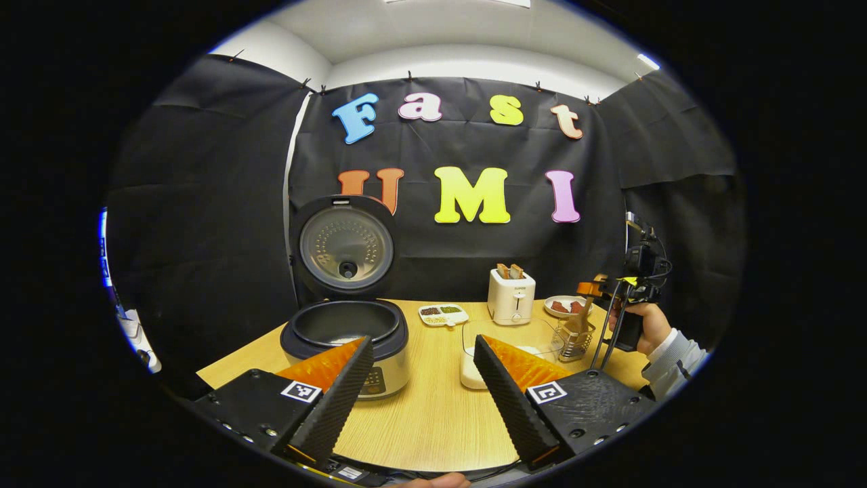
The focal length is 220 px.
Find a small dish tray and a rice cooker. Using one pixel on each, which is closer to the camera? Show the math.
Small dish tray: at (447, 314), depth: about 66.3 cm
Rice cooker: at (341, 226), depth: about 39.3 cm
Depths: 39.3 < 66.3
Closer to the camera: rice cooker
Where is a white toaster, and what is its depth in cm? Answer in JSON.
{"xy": [510, 293], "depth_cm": 55.6}
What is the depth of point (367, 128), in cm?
87.2
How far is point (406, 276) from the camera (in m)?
0.894
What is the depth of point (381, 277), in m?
0.440
